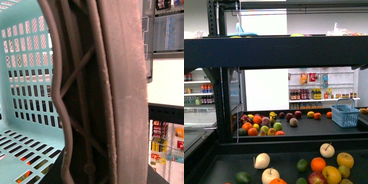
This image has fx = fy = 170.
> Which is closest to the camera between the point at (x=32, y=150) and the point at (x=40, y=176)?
the point at (x=40, y=176)
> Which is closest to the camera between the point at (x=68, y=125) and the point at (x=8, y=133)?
the point at (x=68, y=125)
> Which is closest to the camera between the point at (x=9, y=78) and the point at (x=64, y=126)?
the point at (x=64, y=126)
